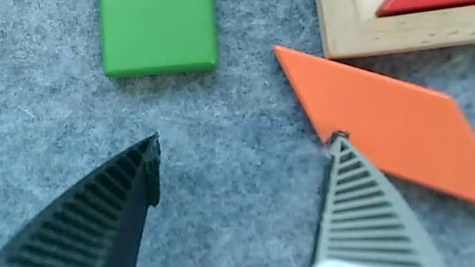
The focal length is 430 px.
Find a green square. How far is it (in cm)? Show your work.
Pixel: (158, 14)
Opposite edges: (101, 20), (215, 9)
Size in pixels = √((215 − 101)² + (20 − 9)²) = 115 px
Actual size ≈ 3.4 cm
Distance = focal length × actual size / size in pixels = 430 × 3.4 / 115 = 12.7 cm
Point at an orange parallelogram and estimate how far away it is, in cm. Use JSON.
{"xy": [391, 118], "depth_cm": 11.7}
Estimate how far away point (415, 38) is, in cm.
11.9
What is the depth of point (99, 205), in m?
0.099
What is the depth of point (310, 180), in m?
0.127
